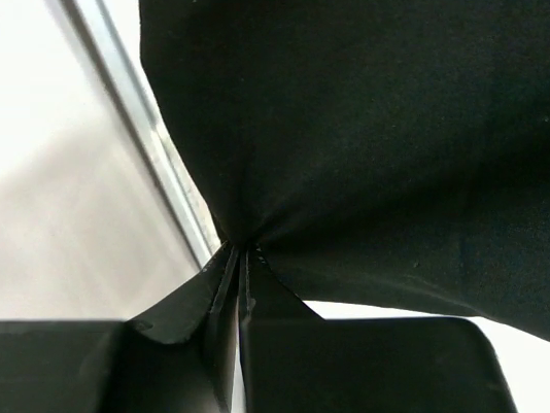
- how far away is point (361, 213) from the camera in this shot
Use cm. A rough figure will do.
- Looks like 16 centimetres.
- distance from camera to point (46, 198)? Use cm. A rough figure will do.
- Maybe 19 centimetres.
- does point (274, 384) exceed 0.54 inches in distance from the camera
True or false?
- true
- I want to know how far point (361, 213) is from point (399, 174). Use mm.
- Close to 21 millimetres.
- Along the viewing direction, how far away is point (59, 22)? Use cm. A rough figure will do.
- Roughly 16 centimetres from the viewpoint.
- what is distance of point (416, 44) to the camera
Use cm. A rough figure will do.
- It's roughly 13 centimetres from the lens.
